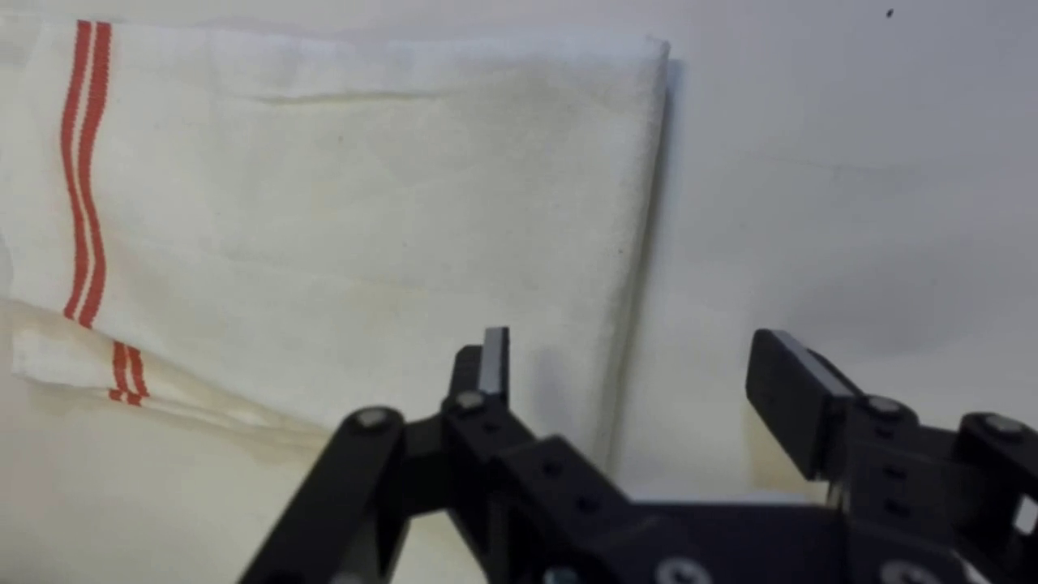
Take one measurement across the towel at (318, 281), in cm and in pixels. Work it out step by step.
Real span ≈ 14.9 cm
Endpoints: (307, 431), (338, 40)
Span in the image = √((338 - 307)² + (431 - 40)²) = 392 px
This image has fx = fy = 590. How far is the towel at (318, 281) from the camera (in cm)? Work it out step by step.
Distance = focal length × real span / span in the image = 590 × 14.9 / 392 = 22.4 cm
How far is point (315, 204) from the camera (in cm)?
22.3
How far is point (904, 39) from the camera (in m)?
0.14
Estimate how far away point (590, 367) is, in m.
0.18
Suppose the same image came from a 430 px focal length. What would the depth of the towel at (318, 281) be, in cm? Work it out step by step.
Distance = focal length × real span / span in the image = 430 × 14.9 / 392 = 16.3 cm
